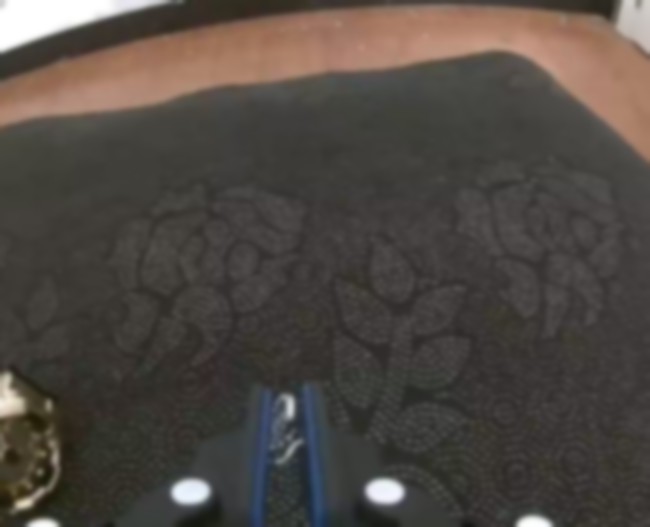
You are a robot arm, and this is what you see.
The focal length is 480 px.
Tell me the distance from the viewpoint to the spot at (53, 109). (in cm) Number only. 113.8
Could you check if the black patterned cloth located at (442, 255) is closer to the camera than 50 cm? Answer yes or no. yes
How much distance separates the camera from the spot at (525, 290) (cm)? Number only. 19.3
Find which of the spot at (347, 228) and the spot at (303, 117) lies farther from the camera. spot at (303, 117)
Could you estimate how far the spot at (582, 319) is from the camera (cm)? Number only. 18.3
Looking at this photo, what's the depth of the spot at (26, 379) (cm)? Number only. 14.8
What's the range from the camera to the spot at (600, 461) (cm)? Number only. 14.7
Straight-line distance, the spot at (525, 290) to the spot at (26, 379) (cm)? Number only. 20.2
